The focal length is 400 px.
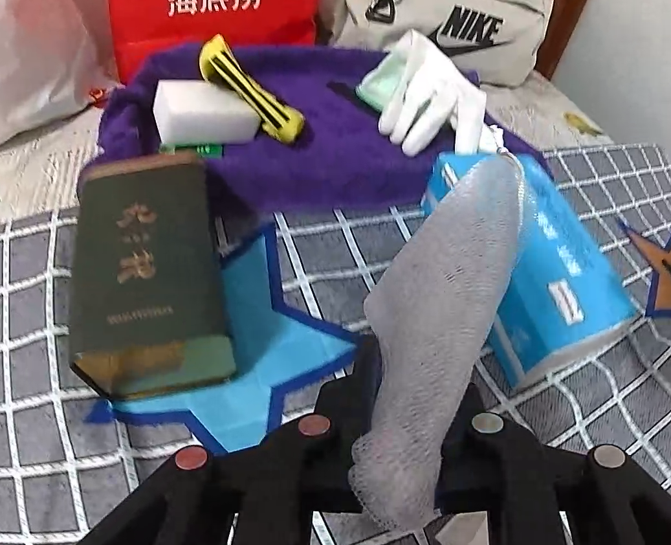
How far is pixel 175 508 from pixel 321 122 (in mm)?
341

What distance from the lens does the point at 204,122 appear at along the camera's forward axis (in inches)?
11.00

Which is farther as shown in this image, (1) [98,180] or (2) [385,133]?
(2) [385,133]

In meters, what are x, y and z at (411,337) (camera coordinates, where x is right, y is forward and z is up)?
(0.017, 0.090, -0.015)

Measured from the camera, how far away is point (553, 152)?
366 mm

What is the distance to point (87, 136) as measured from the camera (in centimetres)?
30.9

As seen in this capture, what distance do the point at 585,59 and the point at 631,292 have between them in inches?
22.17

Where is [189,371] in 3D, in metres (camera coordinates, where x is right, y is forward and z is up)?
(-0.073, 0.184, -0.049)

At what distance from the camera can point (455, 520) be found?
17.2 cm

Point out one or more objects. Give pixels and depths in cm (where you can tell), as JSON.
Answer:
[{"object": "blue star", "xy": [274, 314], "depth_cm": 23.6}, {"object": "blue tissue pack", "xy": [538, 263], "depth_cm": 20.8}, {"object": "green book", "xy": [151, 275], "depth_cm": 16.9}, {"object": "yellow strap", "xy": [248, 88], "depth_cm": 27.6}, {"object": "checked blanket", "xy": [14, 288]}, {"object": "white sponge", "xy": [205, 113], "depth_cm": 27.4}]

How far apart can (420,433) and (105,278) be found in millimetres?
157

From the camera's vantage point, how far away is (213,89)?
0.286 meters

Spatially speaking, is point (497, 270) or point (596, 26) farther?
point (596, 26)

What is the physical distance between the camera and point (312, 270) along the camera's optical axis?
0.835 feet

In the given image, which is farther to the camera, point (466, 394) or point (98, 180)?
point (98, 180)

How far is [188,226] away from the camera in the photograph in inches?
7.47

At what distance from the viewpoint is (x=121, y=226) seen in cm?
18.1

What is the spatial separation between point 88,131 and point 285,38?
0.227 metres
